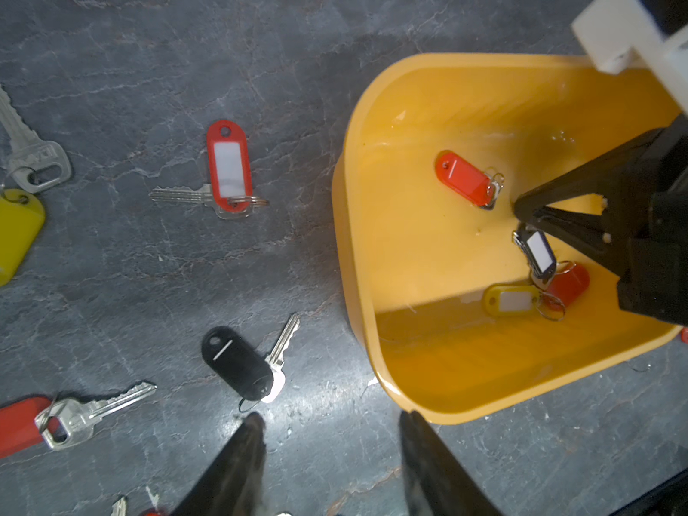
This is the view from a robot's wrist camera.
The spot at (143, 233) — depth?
Roughly 154 mm
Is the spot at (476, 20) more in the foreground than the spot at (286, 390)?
No
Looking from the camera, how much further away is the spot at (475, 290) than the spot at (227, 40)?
Roughly 56 mm
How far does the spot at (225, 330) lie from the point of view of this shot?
Roughly 167 mm
